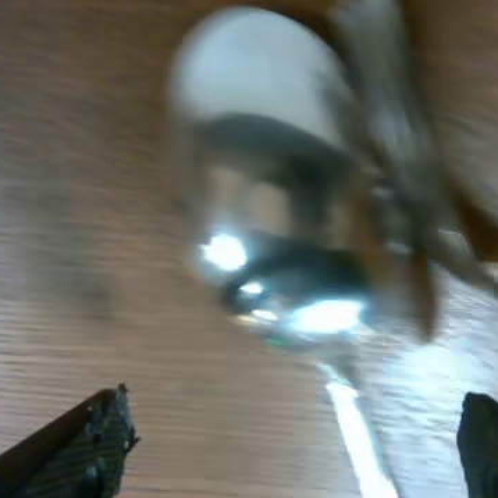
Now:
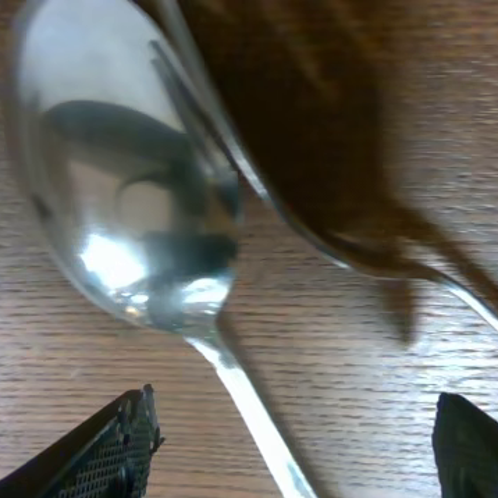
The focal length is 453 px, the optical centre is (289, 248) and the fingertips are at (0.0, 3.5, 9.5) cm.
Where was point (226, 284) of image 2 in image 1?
[358, 305]
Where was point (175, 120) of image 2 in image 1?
[329, 136]
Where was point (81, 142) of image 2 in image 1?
[230, 150]
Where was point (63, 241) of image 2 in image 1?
[195, 237]
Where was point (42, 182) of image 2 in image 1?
[186, 184]
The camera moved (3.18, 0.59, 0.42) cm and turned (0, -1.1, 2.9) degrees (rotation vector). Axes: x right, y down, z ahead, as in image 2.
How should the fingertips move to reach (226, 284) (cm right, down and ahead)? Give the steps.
In image 1: (358, 305)
Lens distortion: small
With the camera's turn undone = (358, 305) rotated by (0, 1.1, -2.9) degrees = (370, 301)
Shift in x = 370 − 226 = 144 px
Pixels from centre = 370 − 289 = 81 px
Depth = (focal length × move right − pixels from centre × move ahead) ÷ shift = (453 × 3.18 − 81 × 0.42) ÷ 144 = (1440.54 − 34.02) ÷ 144 = 1406.52 ÷ 144 = 9.8 cm
Right of the camera = (x − centre x) × depth ÷ focal length = (226 − 289) × 9.8 ÷ 453 = -1.4 cm
Down from the camera = (y − centre y) × depth ÷ focal length = (284 − 248) × 9.8 ÷ 453 = 0.8 cm
Offset = (right, down, depth) − fingertips = (-1.4, 0.8, 9.8) − (0.0, 3.5, 9.5) = (-1.4, -2.7, 0.3) cm
Would the fingertips close on that exact spot? no
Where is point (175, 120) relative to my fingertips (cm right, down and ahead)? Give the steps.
In image 1: (329, 136)
Lens distortion: small
With the camera's turn undone = (329, 136) rotated by (0, 1.1, -2.9) degrees = (332, 134)
Shift in x = 332 − 175 = 157 px
Pixels from centre = 332 − 289 = 43 px
Depth = (focal length × move right − pixels from centre × move ahead) ÷ shift = (453 × 3.18 − 43 × 0.42) ÷ 157 = (1440.54 − 18.06) ÷ 157 = 1422.48 ÷ 157 = 9.1 cm
Right of the camera = (x − centre x) × depth ÷ focal length = (175 − 289) × 9.1 ÷ 453 = -2.3 cm
Down from the camera = (y − centre y) × depth ÷ focal length = (120 − 248) × 9.1 ÷ 453 = -2.6 cm
Offset = (right, down, depth) − fingertips = (-2.3, -2.6, 9.1) − (0.0, 3.5, 9.5) = (-2.3, -6.1, -0.4) cm
Would the fingertips close on that exact spot? no
